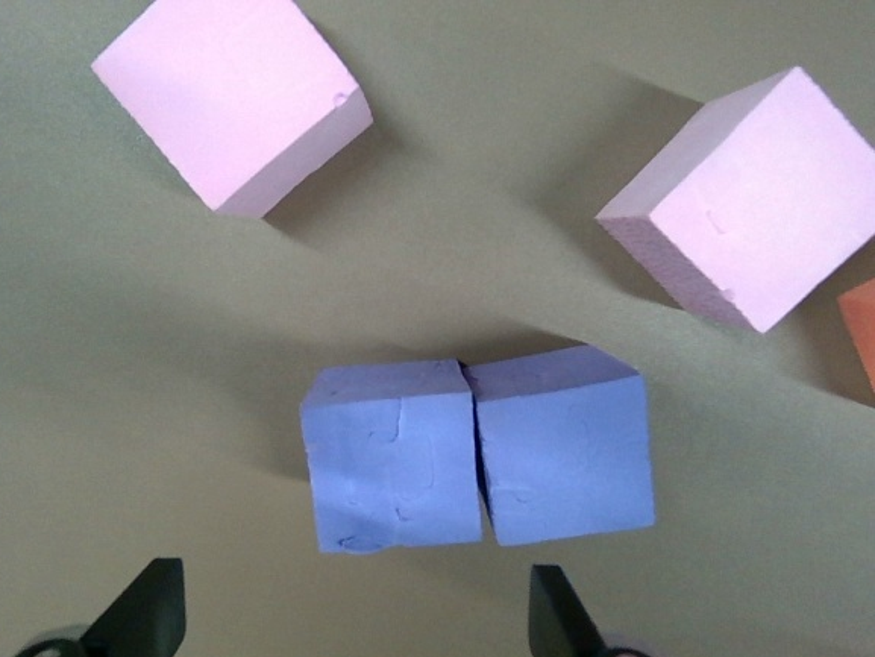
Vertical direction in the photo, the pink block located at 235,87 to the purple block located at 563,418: down.
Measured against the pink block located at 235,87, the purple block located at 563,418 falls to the right in the image.
